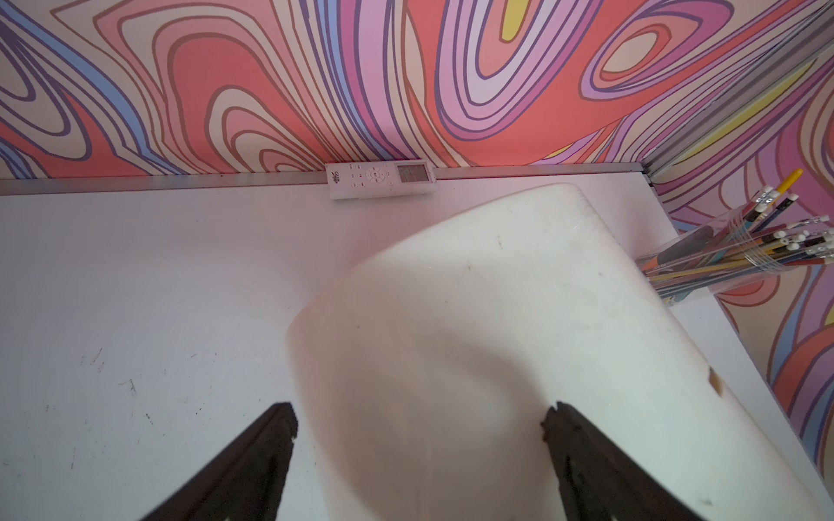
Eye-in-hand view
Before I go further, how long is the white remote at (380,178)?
15.2 cm
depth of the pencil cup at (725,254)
36.0 cm
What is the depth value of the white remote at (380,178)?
40.7 cm
